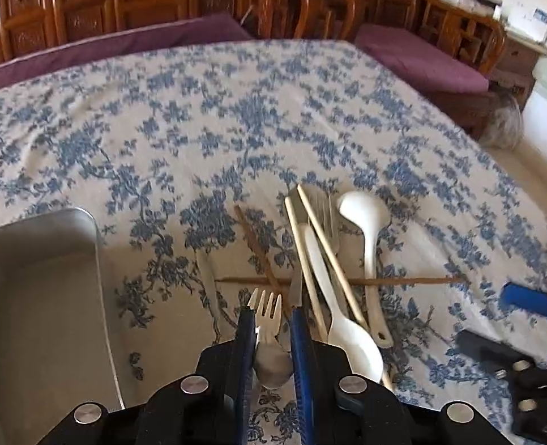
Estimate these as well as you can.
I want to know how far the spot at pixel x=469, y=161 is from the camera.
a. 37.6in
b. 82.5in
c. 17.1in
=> c
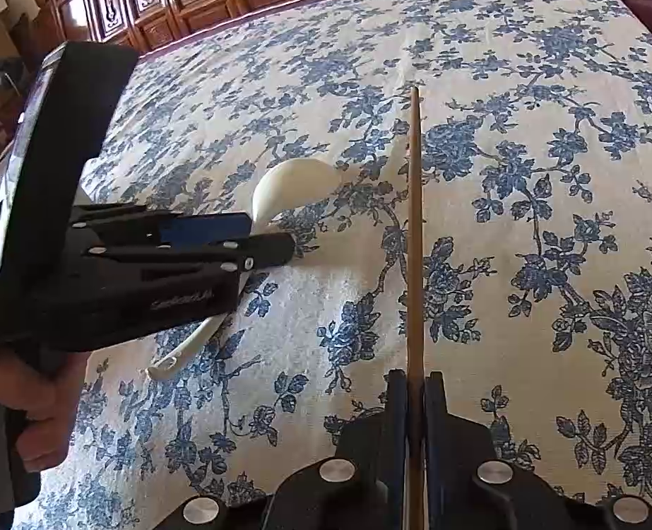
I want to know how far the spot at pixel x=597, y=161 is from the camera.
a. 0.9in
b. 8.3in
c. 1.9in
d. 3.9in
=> b
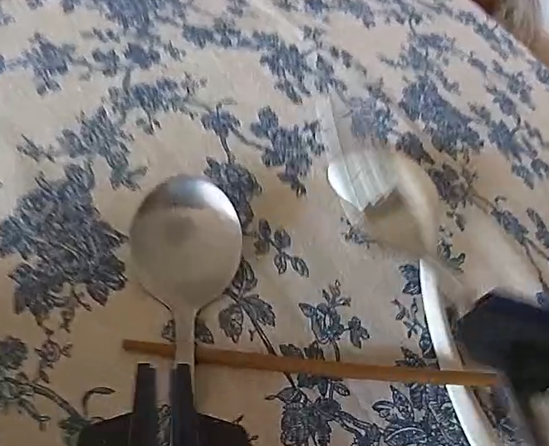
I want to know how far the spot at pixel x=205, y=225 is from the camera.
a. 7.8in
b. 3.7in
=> a
